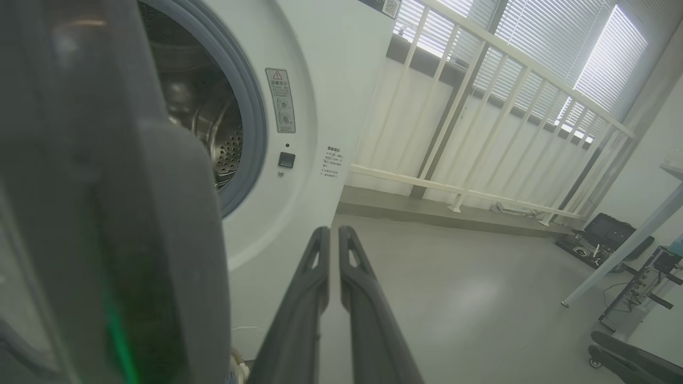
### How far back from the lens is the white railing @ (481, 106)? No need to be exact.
It's about 150 cm away.

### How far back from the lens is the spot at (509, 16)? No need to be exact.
It's about 130 cm away.

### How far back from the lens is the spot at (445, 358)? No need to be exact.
It's about 75 cm away.

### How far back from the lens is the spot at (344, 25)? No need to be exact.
It's about 31 cm away.

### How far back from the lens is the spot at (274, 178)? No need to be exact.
It's about 39 cm away.

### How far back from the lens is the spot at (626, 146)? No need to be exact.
It's about 202 cm away.

